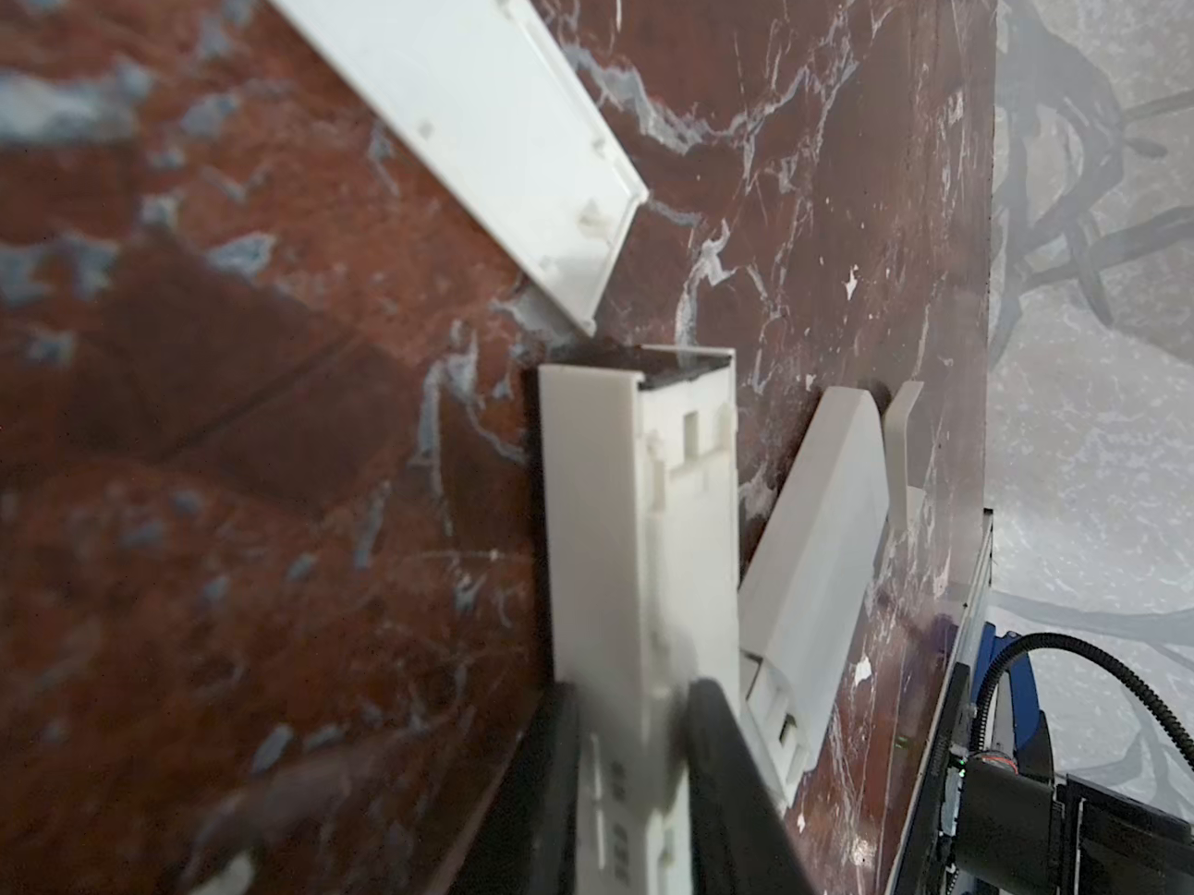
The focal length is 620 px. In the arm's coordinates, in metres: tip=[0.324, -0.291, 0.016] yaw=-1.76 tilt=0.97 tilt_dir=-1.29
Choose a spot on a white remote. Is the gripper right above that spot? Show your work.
White remote: pixel (639, 502)
Spot straight below the gripper: (625, 723)
Gap right in the picture ≈ -0.004 m
Gap up in the picture ≈ 0.034 m
Picture right, in the arm's axes = (cos(yaw), sin(yaw)) = (cos(-1.76), sin(-1.76)) = (-0.188, -0.982)
Picture up, in the arm's axes = (-sin(yaw), cos(yaw)) = (0.982, -0.188)
Move = gap right * picture right + gap up * picture up = -0.004 * (-0.188, -0.982) + 0.034 * (0.982, -0.188) = (0.034, -0.002) m
Target = tip + move = (0.324, -0.291) + (0.034, -0.002) = (0.358, -0.293) m
Distance to move = sqrt(0.034^2 + (-0.002)^2) = 0.034 m
Lined up (within 0.02 m)? 0.034 >= 0.02, so no
